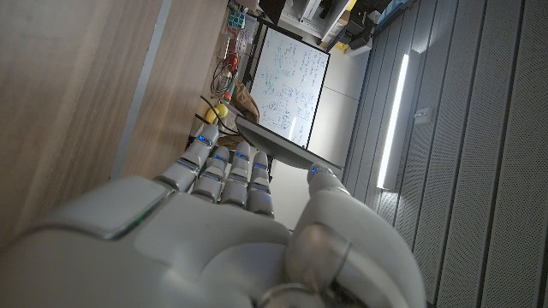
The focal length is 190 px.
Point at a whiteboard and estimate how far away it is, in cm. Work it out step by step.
Pixel: (287, 85)
Edges: (253, 79), (320, 96)
Span in the image = sqrt((320 - 253)^2 + (96 - 79)^2) = 69 px
Actual span ≈ 75.2 cm
Distance = focal length * actual span / span in the image = 190 * 75.2 / 69 = 207.1 cm
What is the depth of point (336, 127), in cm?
252.9
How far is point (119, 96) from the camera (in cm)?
18.4
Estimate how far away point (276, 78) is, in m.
2.025
